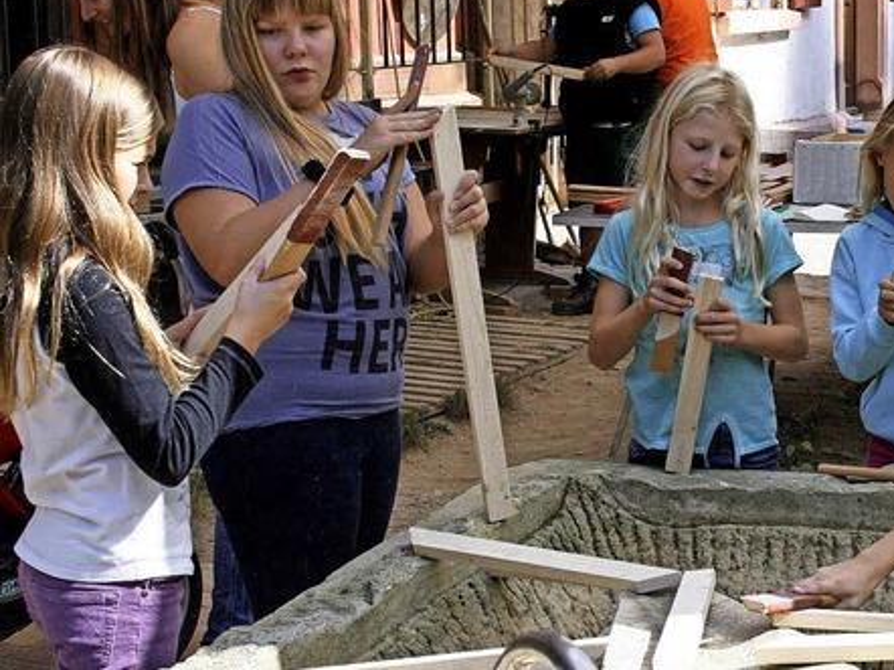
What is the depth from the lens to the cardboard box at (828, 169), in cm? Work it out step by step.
Opposite edges: (831, 134), (831, 204)
True span across the line of sight ≈ 26.1 cm
Apparent span = 204 − 134 = 70 px
Focal length ≈ 1770 px
Distance from the camera = focal length × true span ÷ apparent span = 1770 × 26.1 ÷ 70 = 660.0 cm
